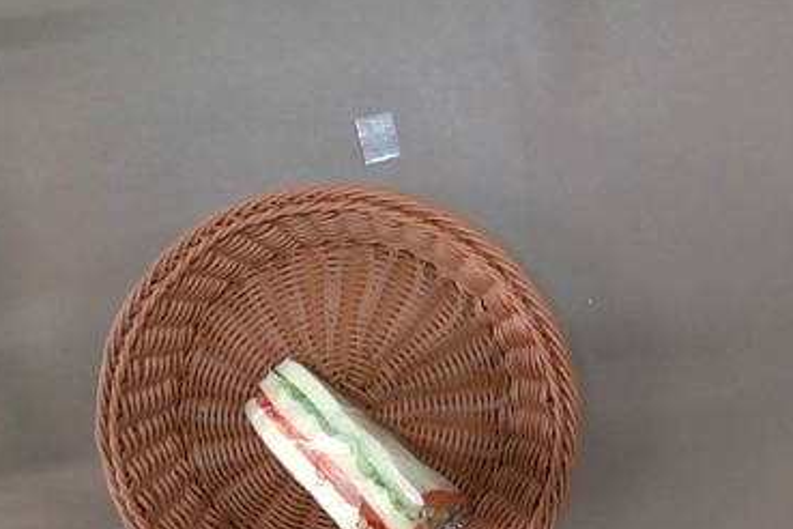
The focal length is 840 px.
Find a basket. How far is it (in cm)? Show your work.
Pixel: (364, 284)
Edge pixels: (97, 417), (577, 417)
Apparent size = 577 - 97 = 480 px
Physical size ≈ 29.4 cm
Distance from the camera = focal length · physical size / apparent size = 840 · 29.4 / 480 = 51.5 cm
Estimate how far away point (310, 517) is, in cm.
56.3
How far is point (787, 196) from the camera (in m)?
0.551
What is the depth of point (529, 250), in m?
0.554
